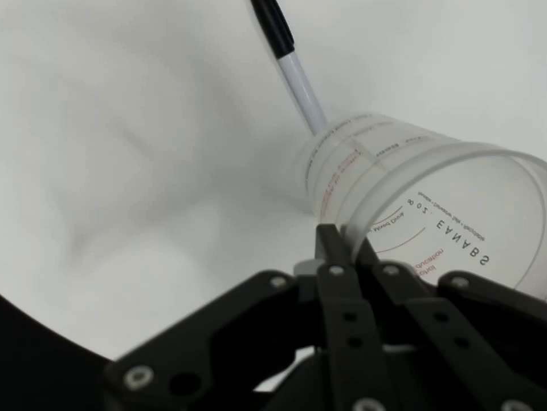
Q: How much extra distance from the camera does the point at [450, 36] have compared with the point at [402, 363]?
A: About 18.9 centimeters further away.
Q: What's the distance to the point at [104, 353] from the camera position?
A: About 36.2 centimeters.
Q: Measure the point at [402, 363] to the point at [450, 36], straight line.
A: roughly 25.5 centimeters
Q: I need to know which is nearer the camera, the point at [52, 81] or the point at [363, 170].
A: Should be the point at [363, 170].
